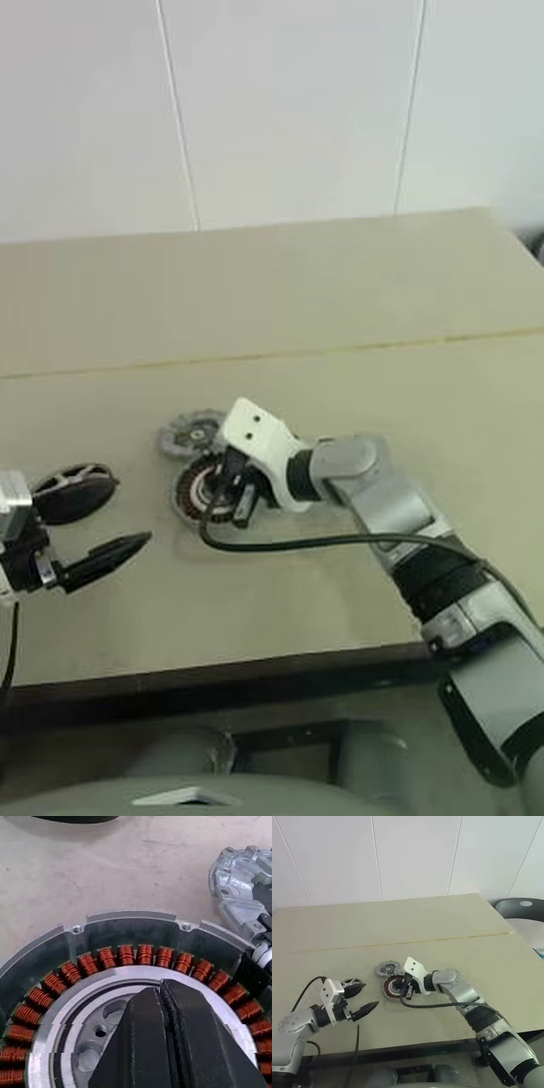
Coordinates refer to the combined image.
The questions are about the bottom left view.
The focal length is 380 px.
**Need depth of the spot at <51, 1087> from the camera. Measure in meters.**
0.094 m

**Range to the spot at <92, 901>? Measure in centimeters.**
16.1 cm

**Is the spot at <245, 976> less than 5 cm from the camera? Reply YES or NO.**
NO

